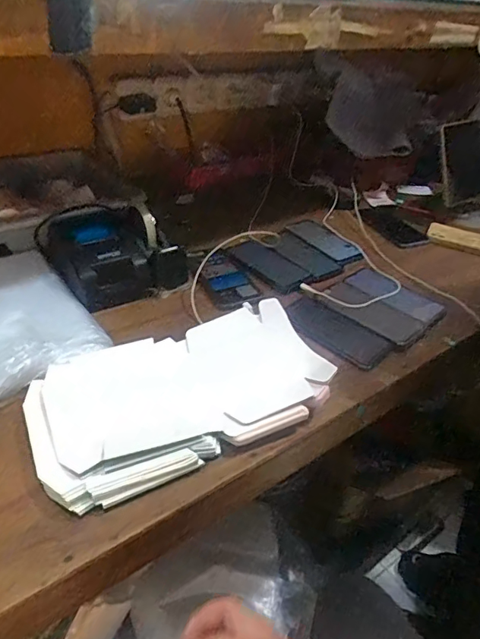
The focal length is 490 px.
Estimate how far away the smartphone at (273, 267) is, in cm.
85.6
